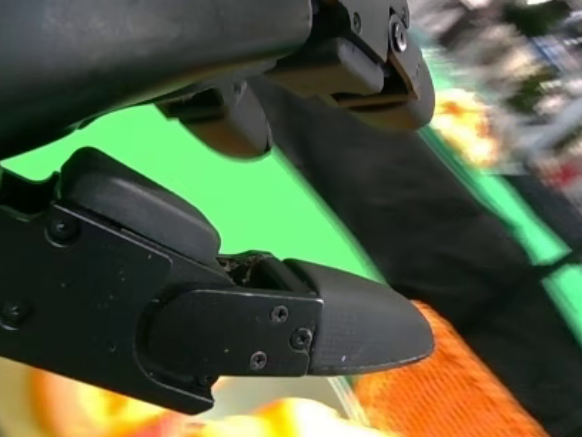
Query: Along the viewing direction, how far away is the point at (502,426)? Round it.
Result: 18 inches
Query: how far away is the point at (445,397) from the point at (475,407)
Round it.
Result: 1 inch
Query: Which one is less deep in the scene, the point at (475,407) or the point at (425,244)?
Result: the point at (475,407)
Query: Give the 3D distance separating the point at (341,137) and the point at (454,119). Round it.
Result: 8 inches
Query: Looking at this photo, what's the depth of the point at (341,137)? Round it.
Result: 36 inches
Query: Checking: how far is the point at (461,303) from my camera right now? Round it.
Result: 36 inches
